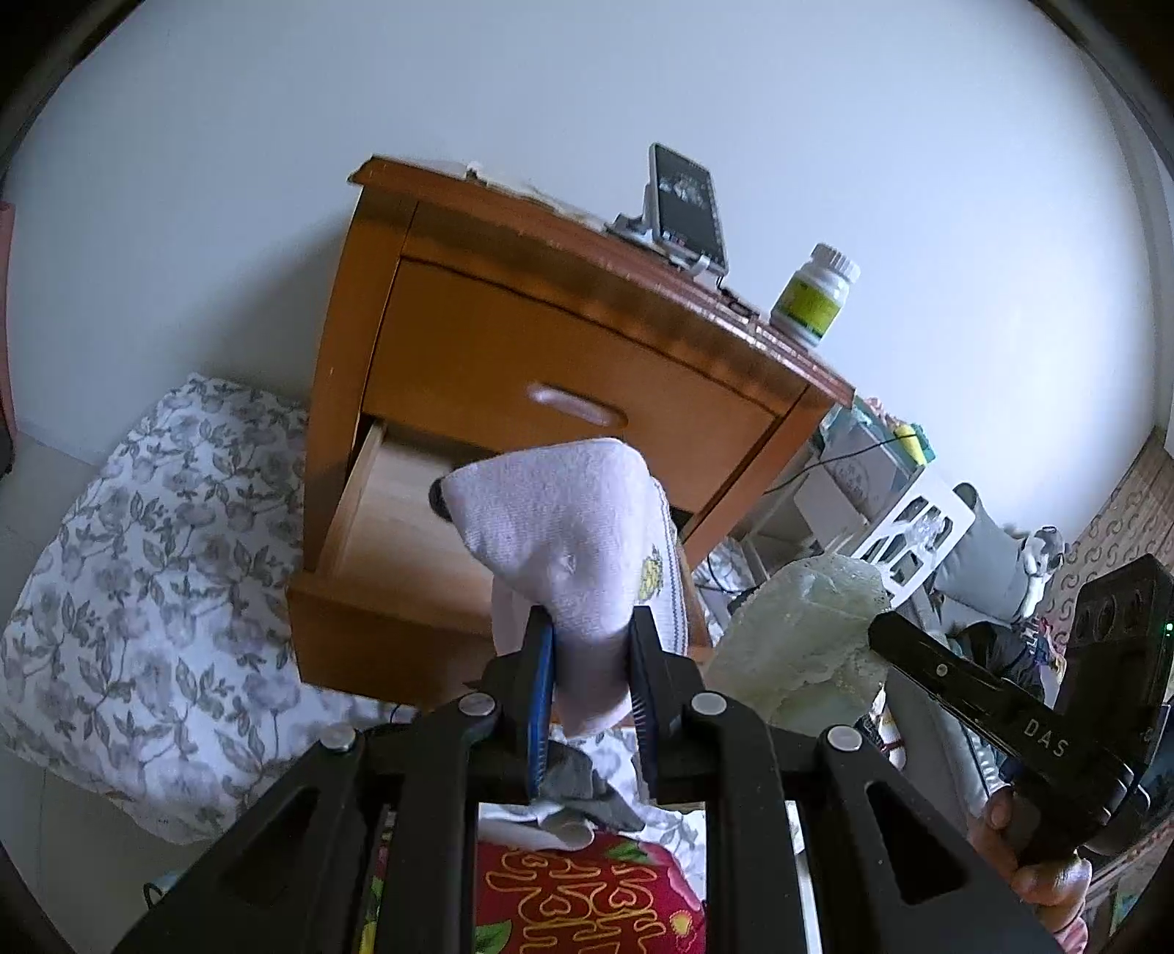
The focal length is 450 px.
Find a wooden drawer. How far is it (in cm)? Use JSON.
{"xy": [475, 362], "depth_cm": 35.4}
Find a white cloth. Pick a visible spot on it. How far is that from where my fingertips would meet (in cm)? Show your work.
Where the fingertips would meet: at (584, 620), depth: about 13.1 cm
White cloth: at (572, 528), depth: about 11.7 cm
Ahead = object depth - fingertip depth = 11.7 - 13.1 = -1.4 cm
Right of the fingertips: about -0.3 cm
Down from the fingertips: about -2.8 cm
Total distance = sqrt(ahead^2 + right^2 + down^2) = sqrt((-1.4)^2 + (-0.3)^2 + (-2.8)^2) = 3.1 cm
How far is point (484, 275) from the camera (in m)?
0.301
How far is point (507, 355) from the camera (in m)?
0.354
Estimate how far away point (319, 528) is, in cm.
44.1
